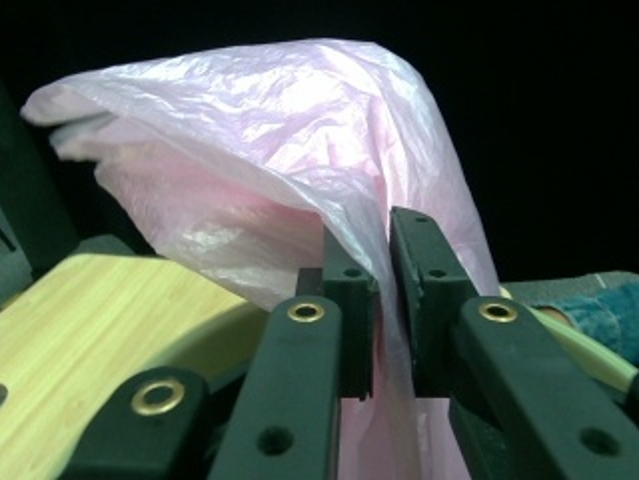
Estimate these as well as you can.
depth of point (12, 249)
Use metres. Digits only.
1.873

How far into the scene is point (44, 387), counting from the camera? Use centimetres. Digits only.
42.8

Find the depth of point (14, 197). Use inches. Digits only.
53.7

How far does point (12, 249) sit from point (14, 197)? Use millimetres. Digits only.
643

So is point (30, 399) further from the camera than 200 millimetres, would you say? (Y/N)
Y.

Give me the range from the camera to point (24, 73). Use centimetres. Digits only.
127.8

